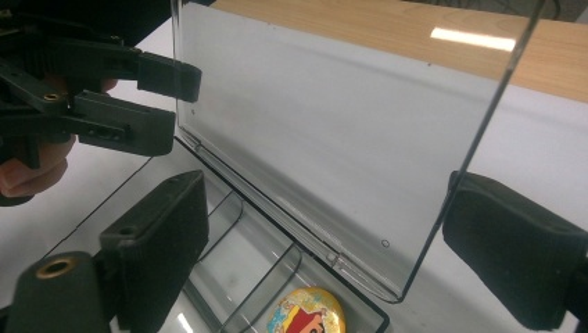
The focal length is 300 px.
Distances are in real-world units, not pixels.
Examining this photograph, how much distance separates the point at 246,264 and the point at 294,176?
0.224ft

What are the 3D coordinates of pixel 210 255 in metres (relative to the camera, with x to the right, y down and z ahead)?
(-0.056, 0.060, 0.202)

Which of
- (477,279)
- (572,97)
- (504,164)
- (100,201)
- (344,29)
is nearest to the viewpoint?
(477,279)

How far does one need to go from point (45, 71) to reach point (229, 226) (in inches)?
5.59

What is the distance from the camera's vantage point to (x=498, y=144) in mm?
184

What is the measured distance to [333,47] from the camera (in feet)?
0.947

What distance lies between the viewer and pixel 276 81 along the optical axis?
0.947 ft

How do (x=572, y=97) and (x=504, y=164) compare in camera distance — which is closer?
(x=504, y=164)

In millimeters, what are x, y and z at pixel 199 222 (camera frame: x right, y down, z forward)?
(-27, 16, 86)

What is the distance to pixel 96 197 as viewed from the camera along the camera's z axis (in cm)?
27.9

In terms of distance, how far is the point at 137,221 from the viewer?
65 mm

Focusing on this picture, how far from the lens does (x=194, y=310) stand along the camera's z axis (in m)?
0.184

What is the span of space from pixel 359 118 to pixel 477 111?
7.8 centimetres

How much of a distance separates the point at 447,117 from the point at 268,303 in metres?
0.167

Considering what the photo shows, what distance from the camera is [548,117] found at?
0.183 m

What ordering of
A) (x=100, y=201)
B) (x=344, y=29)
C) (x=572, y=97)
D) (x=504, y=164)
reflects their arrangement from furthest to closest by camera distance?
(x=344, y=29), (x=100, y=201), (x=572, y=97), (x=504, y=164)

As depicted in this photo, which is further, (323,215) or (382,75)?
(382,75)

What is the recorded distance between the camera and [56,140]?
0.423ft

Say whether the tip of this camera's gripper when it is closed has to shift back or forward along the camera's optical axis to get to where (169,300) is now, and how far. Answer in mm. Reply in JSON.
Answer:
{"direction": "back", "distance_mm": 43}

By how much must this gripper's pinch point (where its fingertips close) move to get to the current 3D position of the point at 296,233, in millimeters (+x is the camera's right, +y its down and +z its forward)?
(-7, 36, 80)

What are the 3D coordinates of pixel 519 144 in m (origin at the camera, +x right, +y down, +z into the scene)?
(0.135, -0.013, 0.179)

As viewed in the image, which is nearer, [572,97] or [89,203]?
[572,97]

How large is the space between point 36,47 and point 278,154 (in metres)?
0.157

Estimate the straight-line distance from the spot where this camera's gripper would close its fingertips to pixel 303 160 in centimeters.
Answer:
11.3

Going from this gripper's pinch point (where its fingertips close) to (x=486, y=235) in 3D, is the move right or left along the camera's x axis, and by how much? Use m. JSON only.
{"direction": "right", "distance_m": 0.037}

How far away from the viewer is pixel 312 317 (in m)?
0.151

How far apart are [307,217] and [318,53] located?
172mm
